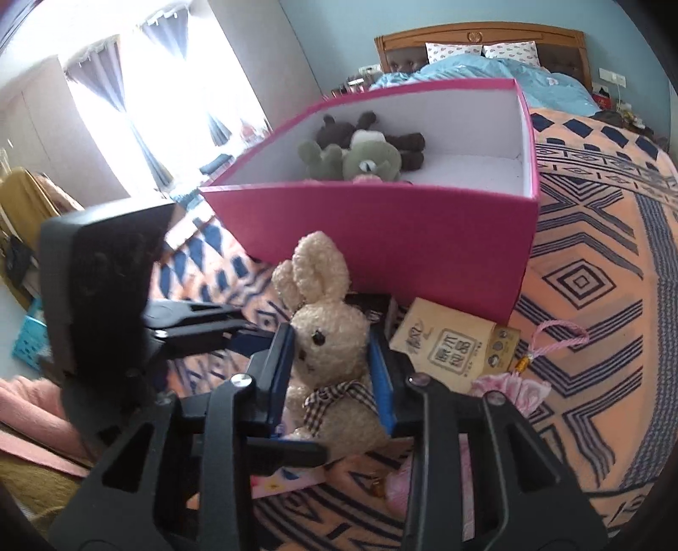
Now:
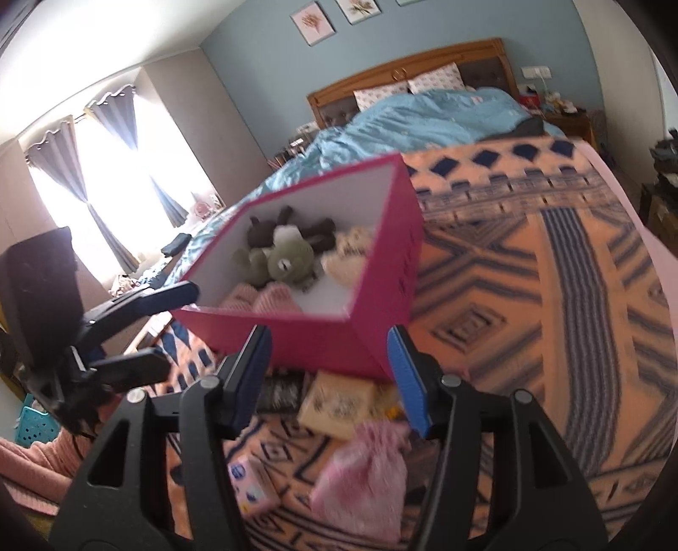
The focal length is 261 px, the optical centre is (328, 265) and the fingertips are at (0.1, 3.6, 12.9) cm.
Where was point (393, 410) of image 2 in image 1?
[523, 362]
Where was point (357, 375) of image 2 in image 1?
[469, 310]
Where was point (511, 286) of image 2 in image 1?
[615, 252]
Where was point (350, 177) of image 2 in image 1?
[456, 92]
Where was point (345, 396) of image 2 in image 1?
[453, 335]
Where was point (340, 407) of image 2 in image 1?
[445, 349]
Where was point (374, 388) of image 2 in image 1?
[494, 331]
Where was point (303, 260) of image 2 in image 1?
[390, 166]
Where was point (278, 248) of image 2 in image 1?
[359, 148]
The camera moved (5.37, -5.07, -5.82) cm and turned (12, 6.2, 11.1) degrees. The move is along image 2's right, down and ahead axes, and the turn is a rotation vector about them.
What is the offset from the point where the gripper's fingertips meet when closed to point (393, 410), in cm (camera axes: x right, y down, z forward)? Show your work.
Match in image 1: (523, 362)
Lens distortion: too large to triangulate
Depth by eye ≈ 16.2 cm
Right of the camera ≈ 4.6 cm
Down from the camera ≈ 10.3 cm
From the fingertips = (right, down, depth) - fingertips = (4.6, 10.3, 16.2) - (0.1, 3.6, 12.9) = (4.5, 6.7, 3.3) cm
Would the fingertips close on that exact spot? no
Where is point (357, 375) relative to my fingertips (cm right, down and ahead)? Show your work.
Match in image 1: (469, 310)
Lens distortion: too large to triangulate
Depth by eye ≈ 20.4 cm
Right of the camera ≈ 2.4 cm
Down from the camera ≈ 9.2 cm
From the fingertips = (right, down, depth) - fingertips = (2.4, 9.2, 20.4) - (0.1, 3.6, 12.9) = (2.3, 5.6, 7.5) cm
Would the fingertips close on that exact spot? no
